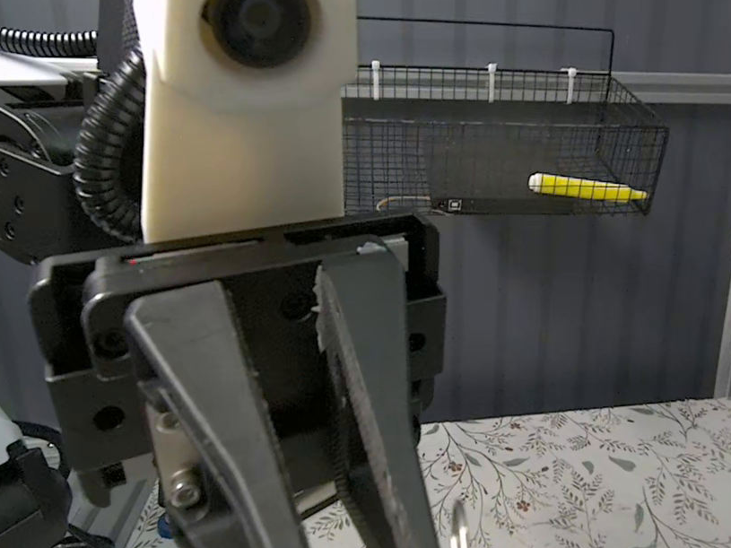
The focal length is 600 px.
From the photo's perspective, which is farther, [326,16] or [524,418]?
[524,418]

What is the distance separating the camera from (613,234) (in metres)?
0.712

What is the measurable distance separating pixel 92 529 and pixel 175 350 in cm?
55.7

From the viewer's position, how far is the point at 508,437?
0.686 m

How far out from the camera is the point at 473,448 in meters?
0.672

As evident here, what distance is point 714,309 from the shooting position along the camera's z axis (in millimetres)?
743

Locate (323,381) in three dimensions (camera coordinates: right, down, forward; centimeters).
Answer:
(-1.0, 2.8, 17.2)

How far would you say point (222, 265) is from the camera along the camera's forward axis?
0.509ft

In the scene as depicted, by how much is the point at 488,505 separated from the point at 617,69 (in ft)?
1.547

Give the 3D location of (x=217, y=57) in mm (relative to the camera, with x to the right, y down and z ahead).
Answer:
(-27, -39, 124)

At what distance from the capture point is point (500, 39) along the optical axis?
2.100 ft

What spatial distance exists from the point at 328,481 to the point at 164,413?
0.171 feet

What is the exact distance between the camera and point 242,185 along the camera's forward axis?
0.166m

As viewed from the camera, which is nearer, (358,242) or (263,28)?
(263,28)

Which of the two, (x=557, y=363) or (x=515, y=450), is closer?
(x=515, y=450)

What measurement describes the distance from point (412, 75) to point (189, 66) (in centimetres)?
54.7

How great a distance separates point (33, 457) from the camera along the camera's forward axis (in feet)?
1.468

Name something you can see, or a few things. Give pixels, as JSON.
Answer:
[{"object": "thin steel keyring", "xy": [456, 544]}]
